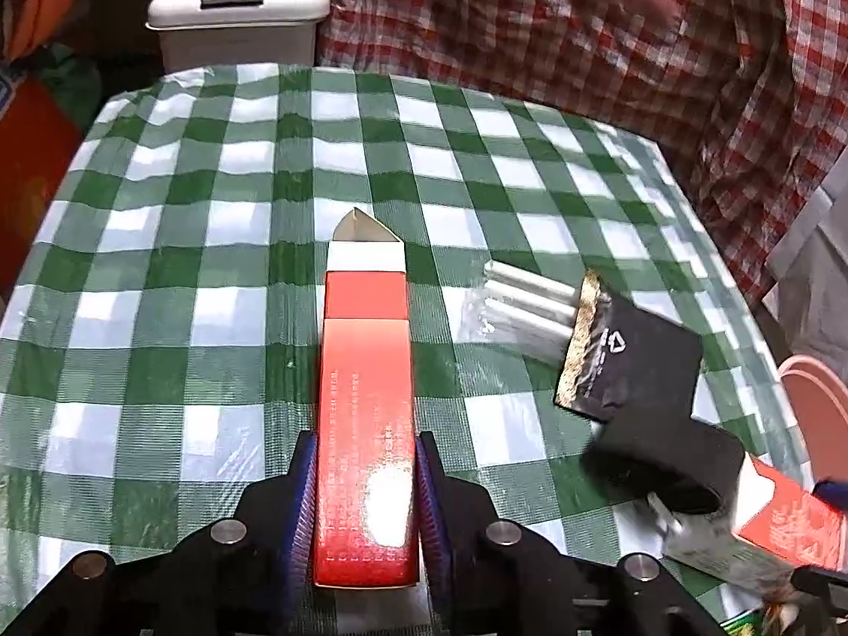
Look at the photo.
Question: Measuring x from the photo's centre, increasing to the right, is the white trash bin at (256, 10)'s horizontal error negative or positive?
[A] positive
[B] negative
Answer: B

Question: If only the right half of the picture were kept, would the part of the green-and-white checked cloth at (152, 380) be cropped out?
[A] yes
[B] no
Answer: A

